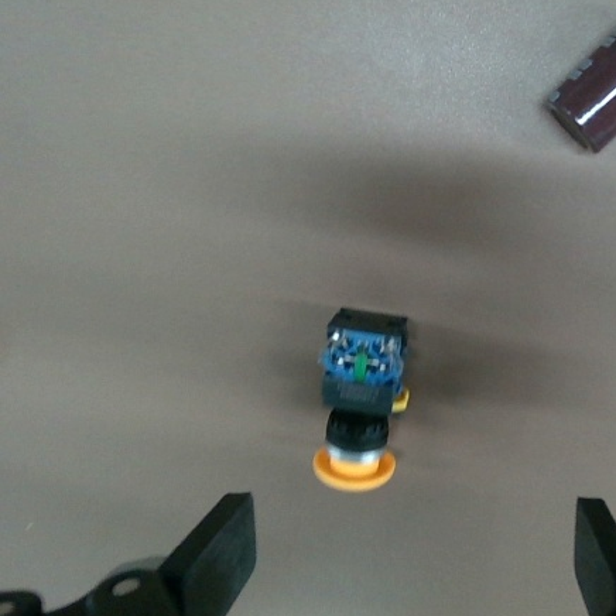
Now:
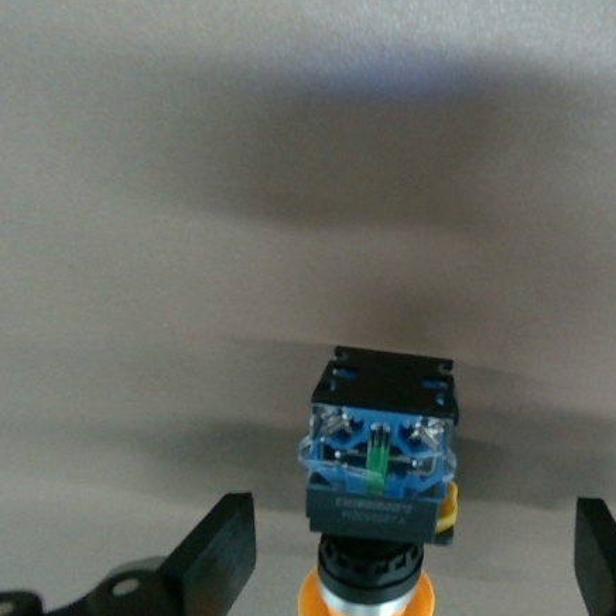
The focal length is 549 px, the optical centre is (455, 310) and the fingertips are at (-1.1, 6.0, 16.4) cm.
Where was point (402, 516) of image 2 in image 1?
[373, 396]
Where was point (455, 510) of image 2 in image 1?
[405, 400]
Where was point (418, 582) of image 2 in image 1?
[385, 448]
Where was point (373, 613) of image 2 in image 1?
[358, 458]
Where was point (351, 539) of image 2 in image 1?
[345, 412]
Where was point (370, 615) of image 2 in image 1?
[356, 459]
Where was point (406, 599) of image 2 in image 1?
[377, 455]
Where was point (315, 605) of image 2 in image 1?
[323, 459]
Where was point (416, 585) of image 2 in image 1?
[383, 448]
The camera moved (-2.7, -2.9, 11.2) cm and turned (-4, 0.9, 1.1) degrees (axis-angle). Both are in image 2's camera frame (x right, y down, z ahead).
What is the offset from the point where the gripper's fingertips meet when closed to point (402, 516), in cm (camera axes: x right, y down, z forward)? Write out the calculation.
Match in image 1: (373, 396)
Lens distortion: small
Corrected for the turn = (373, 396) rotated by (4, -0.9, -1.1) degrees = (366, 359)
Shift in y = 359 - 516 = -157 px
Pixels from centre = 359 - 310 = 49 px
Depth = (focal length × move down - pixels from centre × move ahead) / shift = (549 × (-2.9) - 49 × 11.2) / (-157) = (-1592.1 - 548.8) / (-157) = -2140.9 / (-157) = 13.6 cm
Right of the camera = (x - centre x) × depth / focal length = (402 - 455) × 13.6 / 549 = -1.3 cm
Down from the camera = (y - centre y) × depth / focal length = (516 - 310) × 13.6 / 549 = 5.1 cm
From the fingertips = (right, down, depth) - fingertips = (-1.3, 5.1, 13.6) - (-1.1, 6.0, 16.4) = (-0.2, -0.9, -2.8) cm
If I closed now, would that point be between the fingertips? maybe
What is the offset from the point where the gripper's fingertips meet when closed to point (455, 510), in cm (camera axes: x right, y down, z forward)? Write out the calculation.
Match in image 1: (405, 400)
Lens distortion: small
Corrected for the turn = (405, 400) rotated by (4, -0.9, -1.1) degrees = (398, 362)
Shift in y = 362 - 510 = -148 px
Pixels from centre = 362 - 310 = 52 px
Depth = (focal length × move down - pixels from centre × move ahead) / shift = (549 × (-2.9) - 52 × 11.2) / (-148) = (-1592.1 - 582.4) / (-148) = -2174.5 / (-148) = 14.7 cm
Right of the camera = (x - centre x) × depth / focal length = (455 - 455) × 14.7 / 549 = 0.0 cm
Down from the camera = (y - centre y) × depth / focal length = (510 - 310) × 14.7 / 549 = 5.4 cm
From the fingertips = (right, down, depth) - fingertips = (0.0, 5.4, 14.7) - (-1.1, 6.0, 16.4) = (1.1, -0.6, -1.7) cm
If I closed now, would that point be between the fingertips? yes
